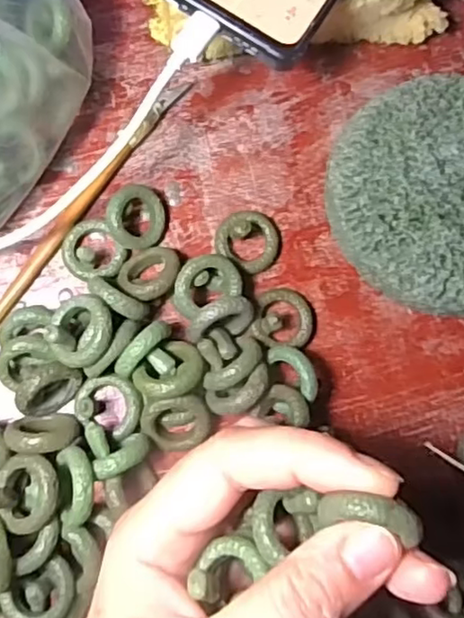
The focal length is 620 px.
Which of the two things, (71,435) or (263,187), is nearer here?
(71,435)

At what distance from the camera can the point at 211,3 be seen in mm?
226

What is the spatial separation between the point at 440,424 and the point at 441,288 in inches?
2.32

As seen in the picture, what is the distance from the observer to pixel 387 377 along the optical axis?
275 millimetres

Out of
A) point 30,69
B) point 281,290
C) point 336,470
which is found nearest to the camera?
point 336,470

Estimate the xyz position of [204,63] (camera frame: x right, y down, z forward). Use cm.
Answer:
(-1.3, -11.6, 28.1)

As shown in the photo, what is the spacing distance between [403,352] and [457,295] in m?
0.03

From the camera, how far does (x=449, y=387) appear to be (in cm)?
27.7

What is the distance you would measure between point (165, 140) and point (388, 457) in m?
0.17

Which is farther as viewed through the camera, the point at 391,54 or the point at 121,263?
the point at 391,54

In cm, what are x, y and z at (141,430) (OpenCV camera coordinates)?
(-3.6, 4.7, 25.4)

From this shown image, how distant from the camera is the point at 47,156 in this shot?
25.3 cm

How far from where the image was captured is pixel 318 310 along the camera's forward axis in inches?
10.84

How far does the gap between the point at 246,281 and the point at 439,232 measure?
0.08 m

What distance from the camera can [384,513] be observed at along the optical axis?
0.563 feet

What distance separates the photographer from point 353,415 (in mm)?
273

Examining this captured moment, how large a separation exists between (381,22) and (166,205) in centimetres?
13.0

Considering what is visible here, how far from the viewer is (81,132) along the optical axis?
274mm

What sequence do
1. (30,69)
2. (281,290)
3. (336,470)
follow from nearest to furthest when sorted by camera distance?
(336,470), (30,69), (281,290)

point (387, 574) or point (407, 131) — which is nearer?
point (387, 574)

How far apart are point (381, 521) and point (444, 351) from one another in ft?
0.41

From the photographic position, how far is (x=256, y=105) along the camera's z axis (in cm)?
28.3

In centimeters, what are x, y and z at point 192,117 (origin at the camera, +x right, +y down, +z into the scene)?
(-1.8, -8.9, 27.9)
